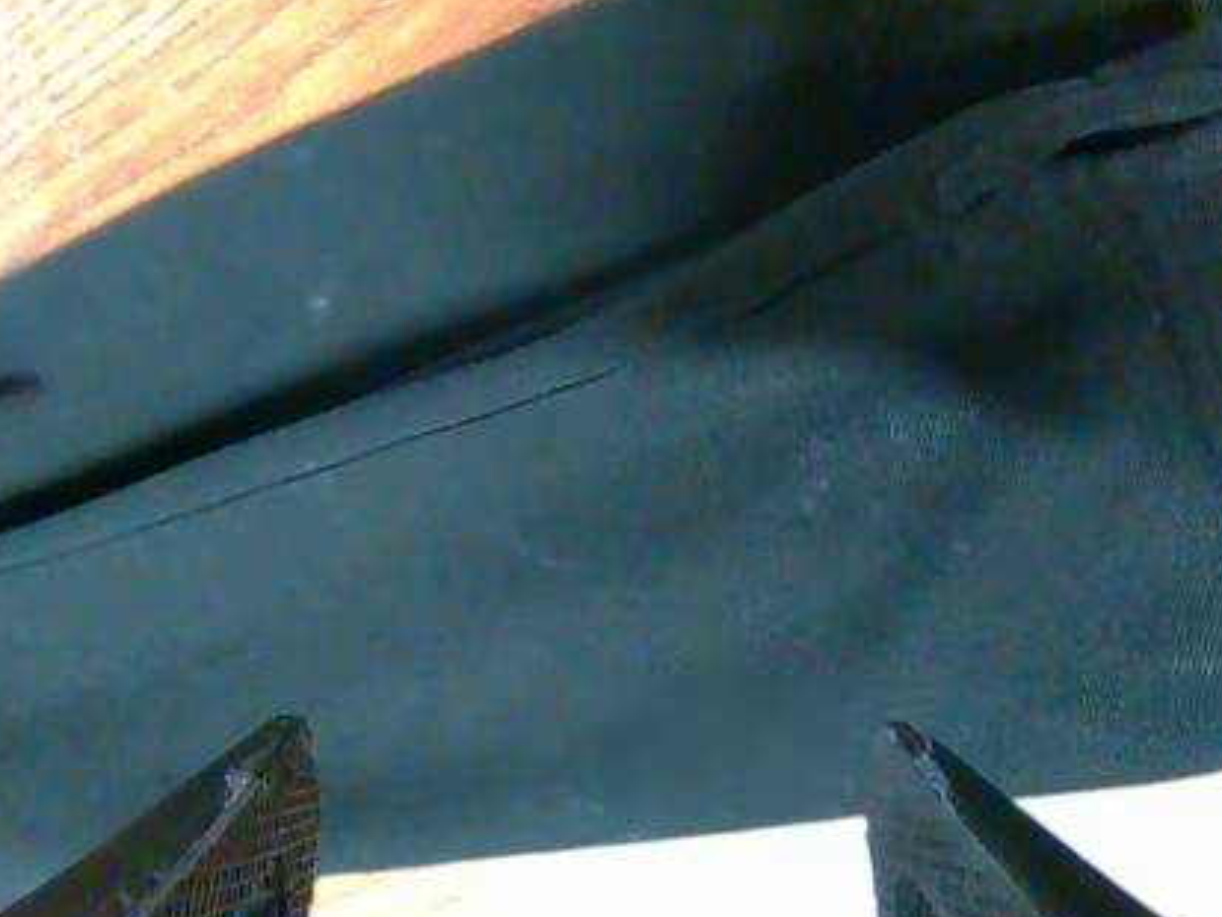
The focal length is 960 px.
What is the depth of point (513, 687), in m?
0.218
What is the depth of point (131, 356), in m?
0.248
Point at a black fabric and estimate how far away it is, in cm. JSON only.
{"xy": [785, 377], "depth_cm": 18.9}
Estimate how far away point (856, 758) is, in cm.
19.4
